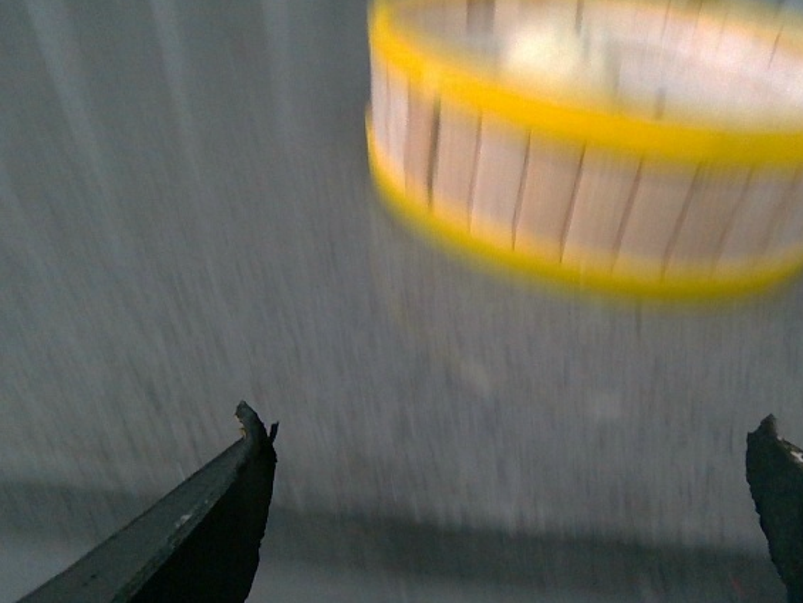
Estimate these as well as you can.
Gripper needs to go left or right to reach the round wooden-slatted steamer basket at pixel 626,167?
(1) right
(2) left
1
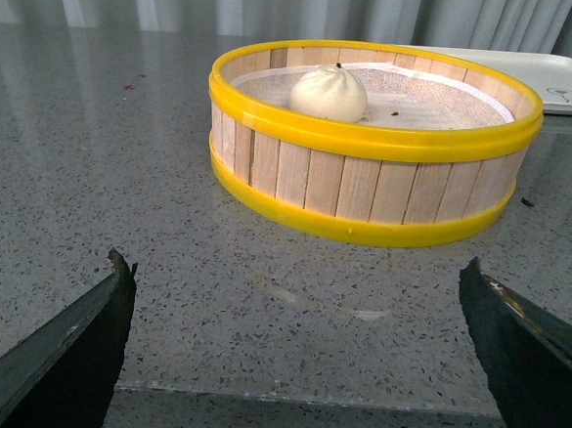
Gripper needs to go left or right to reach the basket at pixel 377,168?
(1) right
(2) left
1
